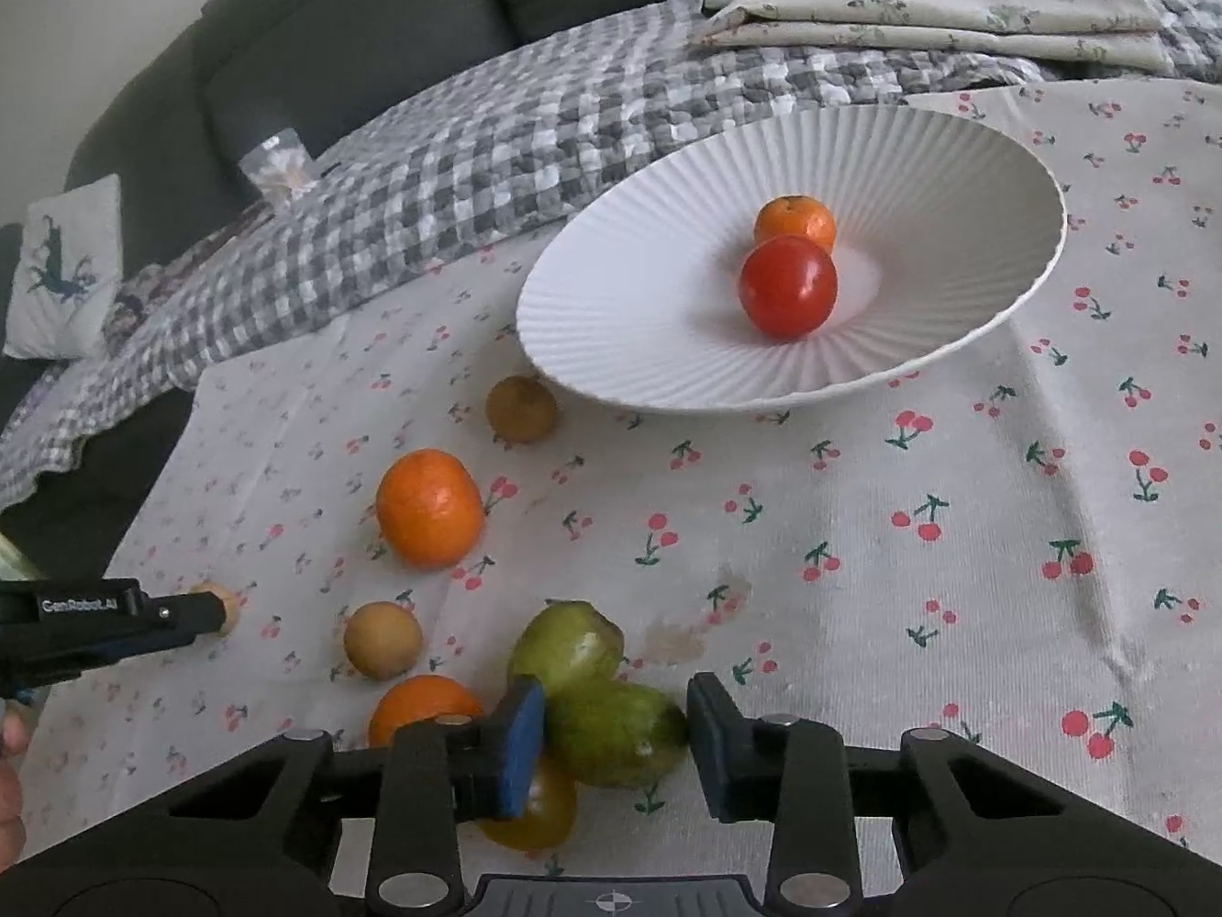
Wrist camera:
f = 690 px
Question: Once the picture is rotated 180 degrees, which would have the smaller top-origin y pixel value, the red tomato near <790, 282> or the orange fruit near <428, 506>?
Answer: The orange fruit

Question: If a divider is placed between the red tomato near <790, 282> and the orange fruit near <428, 506>, on which side of it in the image does the red tomato near <790, 282> end up, right or left?
Answer: Right

Question: Slicing the image top to bottom at a point between the orange fruit near <428, 506> and the red tomato near <790, 282>, would the orange fruit near <428, 506> be in the left or right half?
Answer: Left

Question: Is there more horizontal room between the white ribbed plate near <953, 219> and the right edge of the photo than between it and the left edge?
Answer: No

